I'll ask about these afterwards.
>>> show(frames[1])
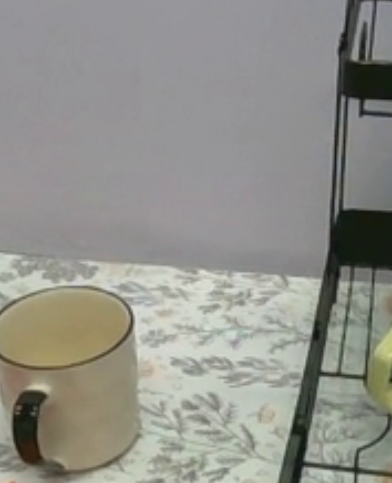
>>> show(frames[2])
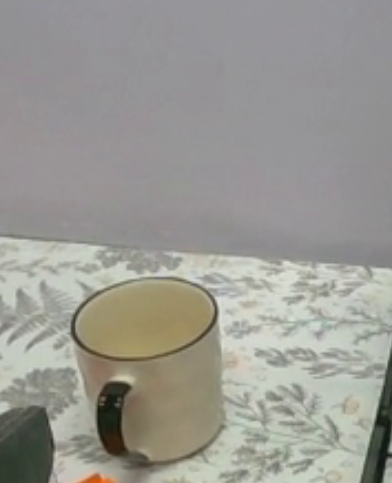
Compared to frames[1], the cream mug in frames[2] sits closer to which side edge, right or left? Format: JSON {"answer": "right"}
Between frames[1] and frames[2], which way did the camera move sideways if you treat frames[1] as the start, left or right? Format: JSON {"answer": "left"}
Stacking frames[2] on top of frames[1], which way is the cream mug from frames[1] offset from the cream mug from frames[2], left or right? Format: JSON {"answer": "left"}
